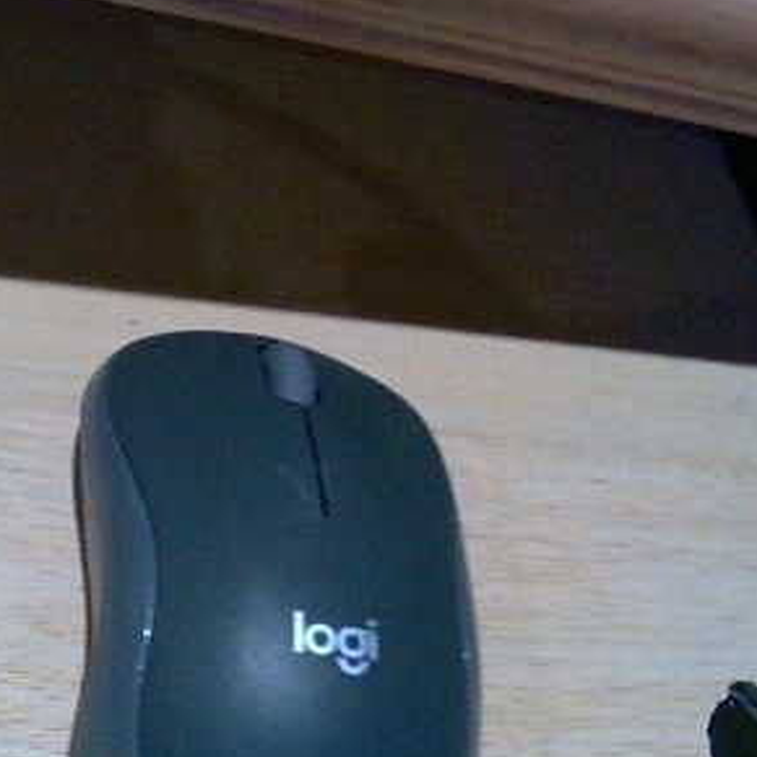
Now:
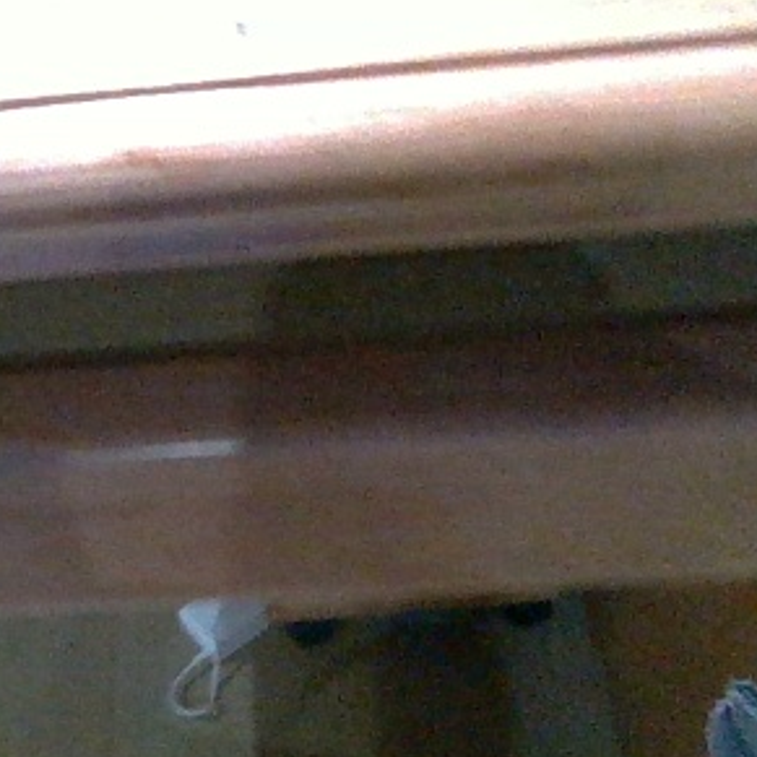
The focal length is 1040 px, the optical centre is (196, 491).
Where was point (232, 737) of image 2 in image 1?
out of view
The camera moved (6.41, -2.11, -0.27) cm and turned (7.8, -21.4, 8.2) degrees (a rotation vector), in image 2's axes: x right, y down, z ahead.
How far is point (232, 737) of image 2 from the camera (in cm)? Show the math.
Same point in image 1: out of view, so can't triangulate
Estimated depth ≈ 97.3 cm
